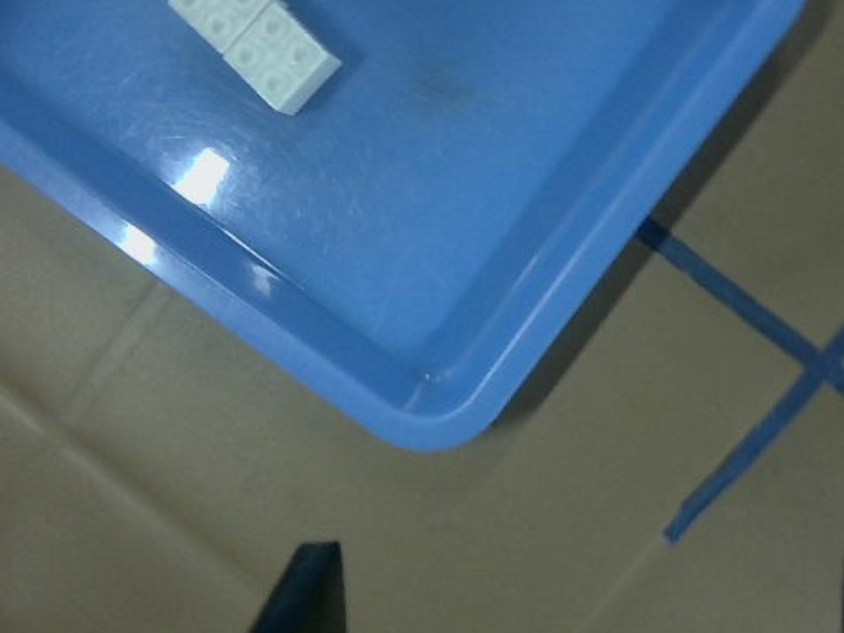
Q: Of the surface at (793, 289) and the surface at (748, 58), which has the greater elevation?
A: The surface at (748, 58)
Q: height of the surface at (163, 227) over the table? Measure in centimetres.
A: 2.0 centimeters
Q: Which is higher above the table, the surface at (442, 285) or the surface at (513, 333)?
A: The surface at (513, 333)
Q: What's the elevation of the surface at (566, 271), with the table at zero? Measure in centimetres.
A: 3.1 centimeters
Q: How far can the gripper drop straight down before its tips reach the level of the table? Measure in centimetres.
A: 20.0 centimeters
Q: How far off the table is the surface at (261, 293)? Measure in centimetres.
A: 2.0 centimeters
